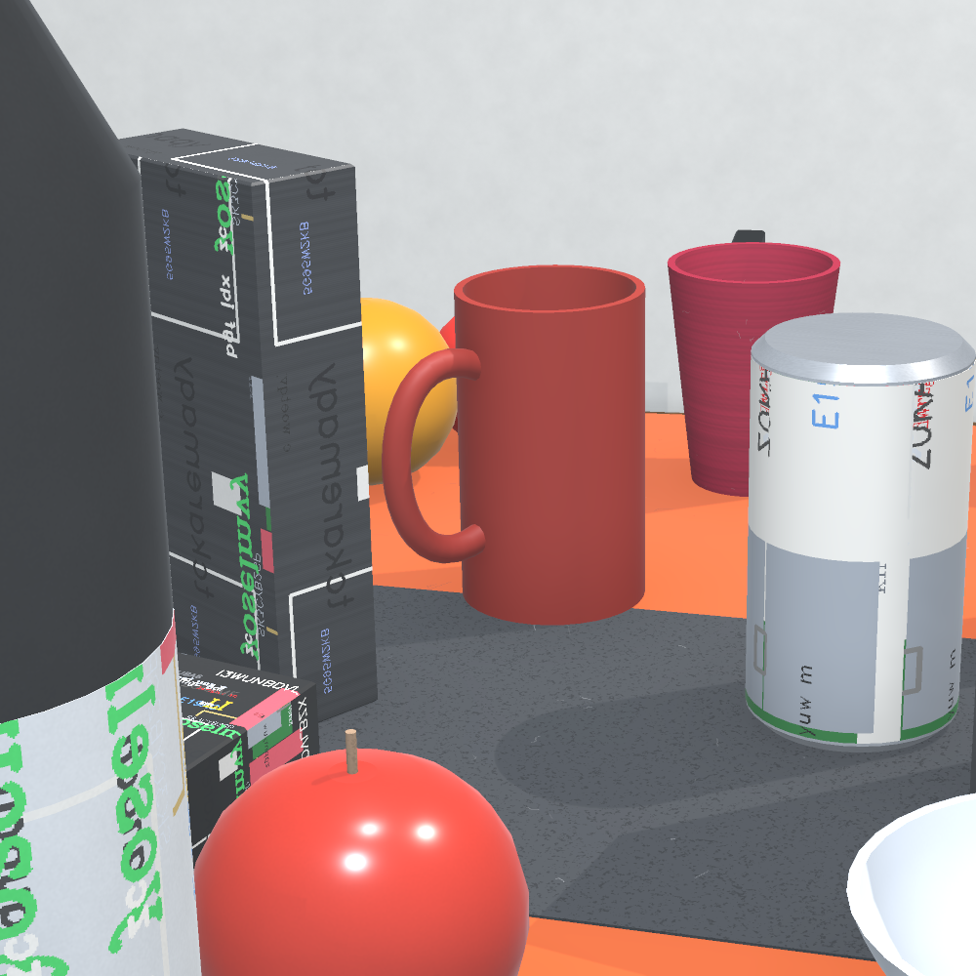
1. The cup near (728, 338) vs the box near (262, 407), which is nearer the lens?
the box
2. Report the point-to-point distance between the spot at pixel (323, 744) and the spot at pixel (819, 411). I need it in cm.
18.4 centimetres
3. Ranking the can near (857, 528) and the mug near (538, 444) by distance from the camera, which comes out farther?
the mug
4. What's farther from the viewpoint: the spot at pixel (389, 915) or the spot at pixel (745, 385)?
the spot at pixel (745, 385)
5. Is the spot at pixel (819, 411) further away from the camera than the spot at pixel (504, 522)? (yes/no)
no
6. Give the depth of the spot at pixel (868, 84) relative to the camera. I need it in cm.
385.5 centimetres
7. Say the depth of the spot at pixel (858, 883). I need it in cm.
54.1 centimetres
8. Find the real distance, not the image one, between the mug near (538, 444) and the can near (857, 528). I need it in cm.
14.1 centimetres
